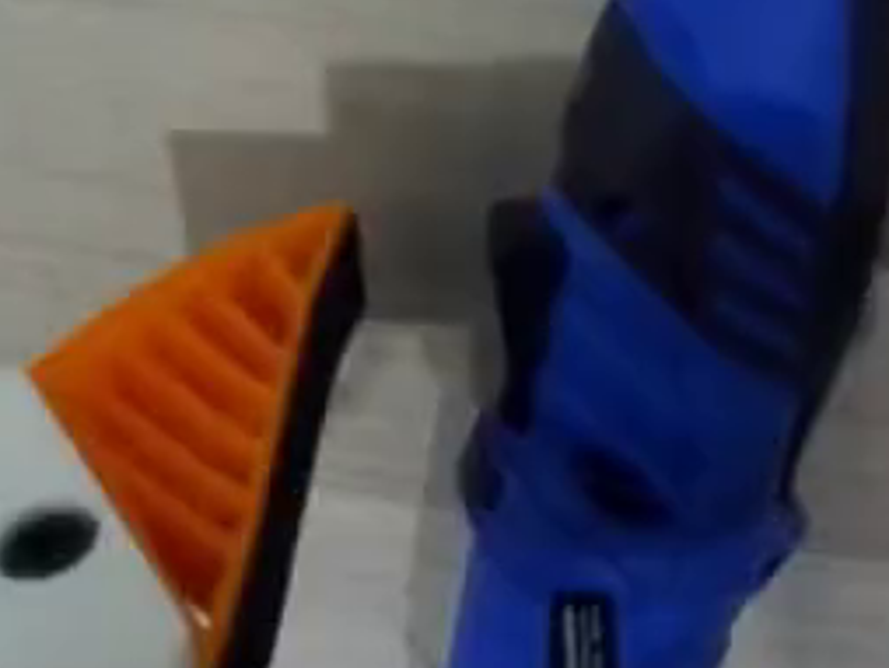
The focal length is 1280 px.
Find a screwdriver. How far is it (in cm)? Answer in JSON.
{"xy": [691, 299], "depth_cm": 17.4}
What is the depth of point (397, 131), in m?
0.207
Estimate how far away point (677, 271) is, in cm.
17.3
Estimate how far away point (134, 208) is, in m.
0.214
